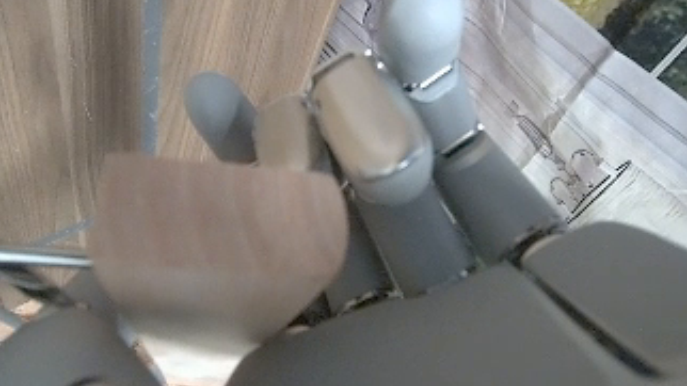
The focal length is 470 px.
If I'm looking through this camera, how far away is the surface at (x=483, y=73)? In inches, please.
around 20.7 inches
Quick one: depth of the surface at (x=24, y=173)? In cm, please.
around 45.7 centimetres
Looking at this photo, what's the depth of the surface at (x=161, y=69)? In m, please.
around 0.478 metres
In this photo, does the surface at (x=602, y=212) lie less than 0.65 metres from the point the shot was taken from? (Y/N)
Y
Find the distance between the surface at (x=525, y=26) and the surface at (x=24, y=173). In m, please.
around 0.510 metres
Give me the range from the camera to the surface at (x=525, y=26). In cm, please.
around 46.1 centimetres
